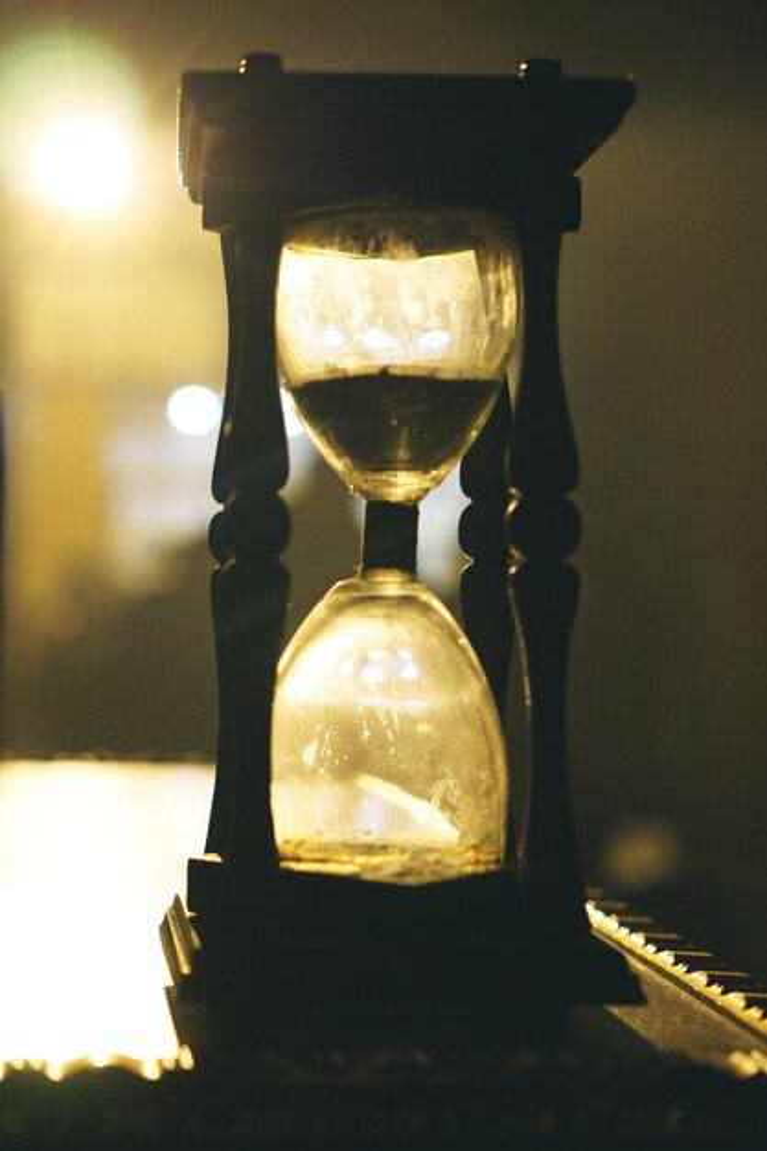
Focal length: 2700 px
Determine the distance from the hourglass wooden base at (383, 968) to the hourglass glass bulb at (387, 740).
0.05 meters
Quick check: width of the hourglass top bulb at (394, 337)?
0.04 meters
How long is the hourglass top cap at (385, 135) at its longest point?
0.08 meters
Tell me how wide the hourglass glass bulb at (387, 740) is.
0.04 meters
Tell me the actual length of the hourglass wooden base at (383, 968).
0.08 meters
